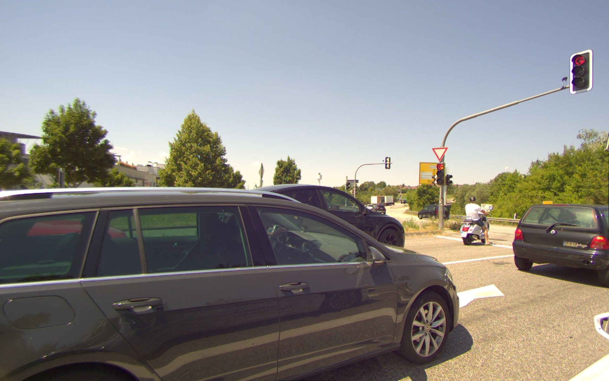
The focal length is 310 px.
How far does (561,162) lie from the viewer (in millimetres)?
41534

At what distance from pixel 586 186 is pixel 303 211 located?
4260 centimetres

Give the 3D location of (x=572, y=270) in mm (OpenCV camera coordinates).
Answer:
(5535, 1544, 6508)

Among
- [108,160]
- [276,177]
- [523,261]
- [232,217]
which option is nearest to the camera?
[232,217]

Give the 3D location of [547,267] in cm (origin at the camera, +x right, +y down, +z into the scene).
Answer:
(506, 151, 657)

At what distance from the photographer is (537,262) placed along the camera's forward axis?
7230 millimetres

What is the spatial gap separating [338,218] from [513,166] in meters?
78.6

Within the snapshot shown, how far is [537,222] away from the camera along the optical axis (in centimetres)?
628

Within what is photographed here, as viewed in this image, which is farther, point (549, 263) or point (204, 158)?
point (204, 158)

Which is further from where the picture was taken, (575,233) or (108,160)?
(108,160)

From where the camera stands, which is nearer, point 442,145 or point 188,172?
point 442,145

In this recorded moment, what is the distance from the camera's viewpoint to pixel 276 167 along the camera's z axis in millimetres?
49198

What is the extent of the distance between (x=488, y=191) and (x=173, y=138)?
70.1m

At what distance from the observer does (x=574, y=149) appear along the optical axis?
4187 cm

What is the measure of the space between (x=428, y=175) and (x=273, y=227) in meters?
52.7

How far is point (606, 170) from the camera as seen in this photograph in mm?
32627

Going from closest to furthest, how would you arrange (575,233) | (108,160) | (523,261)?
(575,233), (523,261), (108,160)

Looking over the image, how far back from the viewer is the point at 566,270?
21.3 ft

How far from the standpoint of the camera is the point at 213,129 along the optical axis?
2756 cm

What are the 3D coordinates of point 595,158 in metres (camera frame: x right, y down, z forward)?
(34.57, -3.95, 37.37)

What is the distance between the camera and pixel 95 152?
23238 millimetres

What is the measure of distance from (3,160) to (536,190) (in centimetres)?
5862

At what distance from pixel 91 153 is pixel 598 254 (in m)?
27.9
